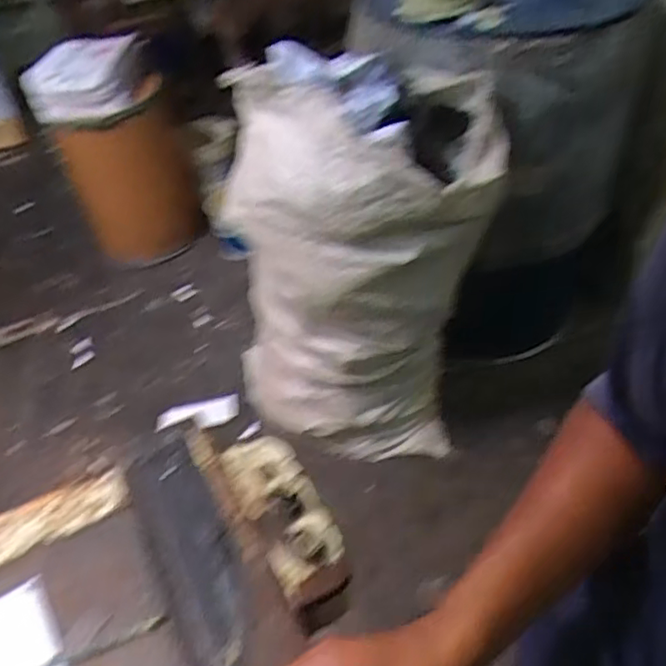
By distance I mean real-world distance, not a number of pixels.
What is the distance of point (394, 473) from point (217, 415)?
50.3 centimetres

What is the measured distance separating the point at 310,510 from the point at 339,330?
2.145ft

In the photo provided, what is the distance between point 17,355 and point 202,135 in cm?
131.2

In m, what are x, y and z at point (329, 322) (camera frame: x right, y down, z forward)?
(-0.006, -0.021, 1.191)

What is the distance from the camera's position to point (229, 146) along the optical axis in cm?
211.7

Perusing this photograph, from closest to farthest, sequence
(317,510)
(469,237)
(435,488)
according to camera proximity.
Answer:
(317,510)
(469,237)
(435,488)

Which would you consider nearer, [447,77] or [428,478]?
[447,77]

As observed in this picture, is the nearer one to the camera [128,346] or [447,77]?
[447,77]

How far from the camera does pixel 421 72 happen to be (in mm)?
1188

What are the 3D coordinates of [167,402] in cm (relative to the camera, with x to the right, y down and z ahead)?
(-46.1, 19.2, 172.0)

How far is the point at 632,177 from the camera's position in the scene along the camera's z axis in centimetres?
142.5

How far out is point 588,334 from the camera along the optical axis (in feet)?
5.317

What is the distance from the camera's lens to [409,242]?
41.65 inches

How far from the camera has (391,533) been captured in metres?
1.483

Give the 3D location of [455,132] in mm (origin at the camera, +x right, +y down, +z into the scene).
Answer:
(216, -355, 1086)

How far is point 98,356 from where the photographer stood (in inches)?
75.31

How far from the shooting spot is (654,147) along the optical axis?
1.409 metres

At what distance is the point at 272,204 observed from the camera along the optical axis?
1.060 metres

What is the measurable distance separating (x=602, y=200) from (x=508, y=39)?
0.492 m

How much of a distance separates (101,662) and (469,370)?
4.197 ft

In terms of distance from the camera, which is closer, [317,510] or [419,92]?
[317,510]

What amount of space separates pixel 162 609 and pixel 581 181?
3.959 ft

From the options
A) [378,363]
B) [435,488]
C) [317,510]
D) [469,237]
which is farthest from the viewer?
[435,488]
